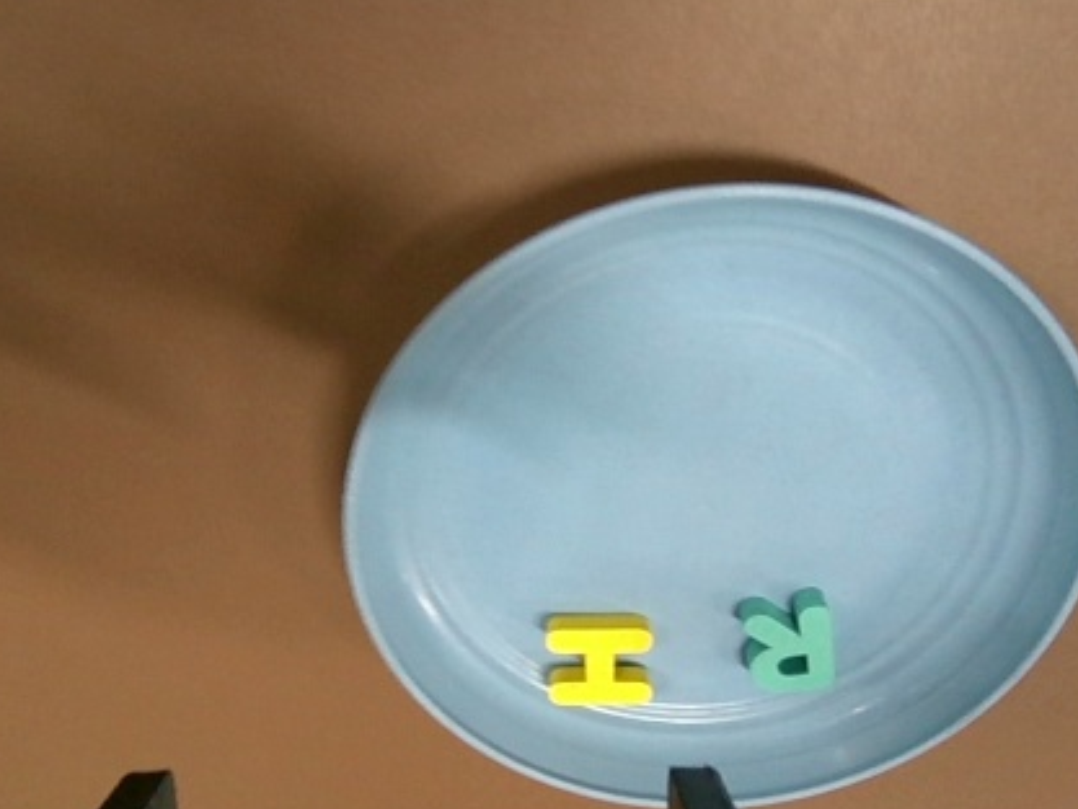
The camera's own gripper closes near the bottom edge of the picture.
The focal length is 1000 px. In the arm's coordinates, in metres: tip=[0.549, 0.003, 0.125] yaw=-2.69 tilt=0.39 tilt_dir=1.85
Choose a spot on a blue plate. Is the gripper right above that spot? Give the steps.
Blue plate: pixel (510, 412)
Where the gripper would land: (474, 438)
Gap right in the image ≈ 0.009 m
Gap up in the image ≈ 0.008 m
Image right, in the arm's axes = (cos(yaw), sin(yaw)) = (cos(-2.69), sin(-2.69)) = (-0.900, -0.436)
Image up, in the arm's axes = (-sin(yaw), cos(yaw)) = (0.436, -0.900)
Move = gap right × image right + gap up × image up = 0.009 × (-0.900, -0.436) + 0.008 × (0.436, -0.900) = (-0.005, -0.011) m
Target = tip + move = (0.549, 0.003) + (-0.005, -0.011) = (0.544, -0.008) m
Length of the move = √((-0.005)² + (-0.011)²) = 0.012 m
Lined up (within 0.02 m)? 0.012 < 0.02, so yes
